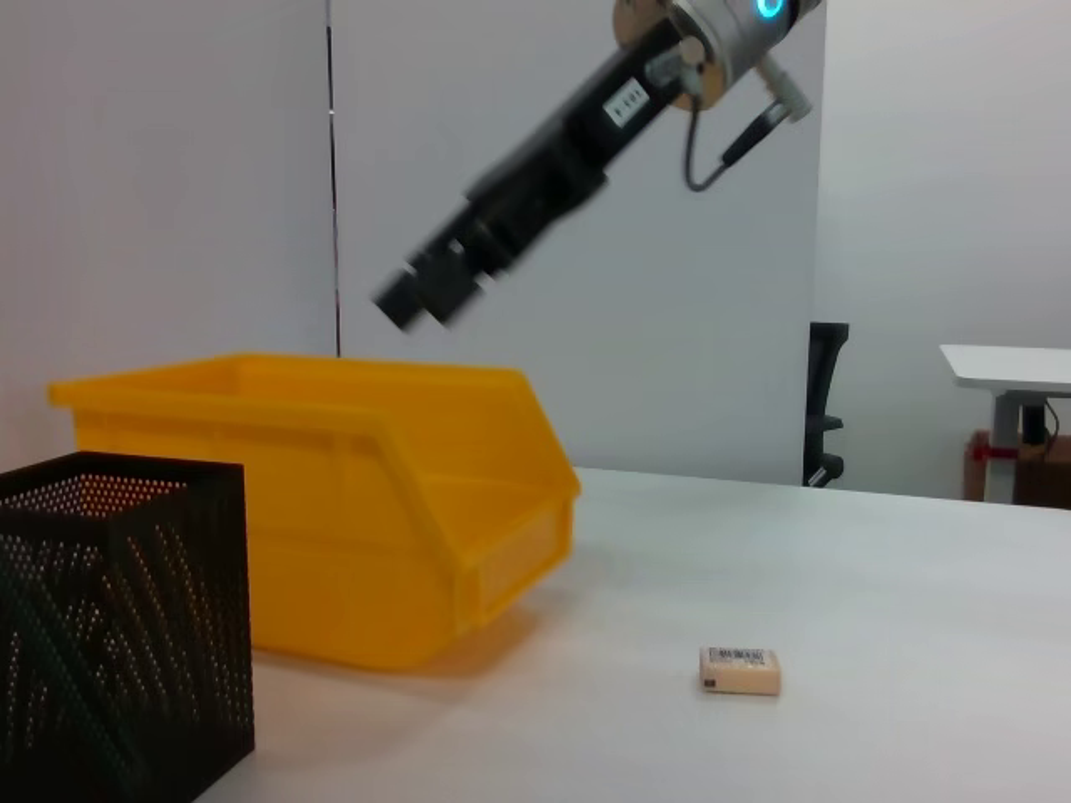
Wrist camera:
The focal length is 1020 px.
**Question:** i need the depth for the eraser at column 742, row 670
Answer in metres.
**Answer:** 0.433

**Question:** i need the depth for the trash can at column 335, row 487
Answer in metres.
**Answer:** 0.432

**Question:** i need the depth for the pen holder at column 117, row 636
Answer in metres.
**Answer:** 0.320

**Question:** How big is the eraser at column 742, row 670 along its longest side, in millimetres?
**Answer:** 33

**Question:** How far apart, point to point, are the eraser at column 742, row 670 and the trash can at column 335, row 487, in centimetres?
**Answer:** 18.8

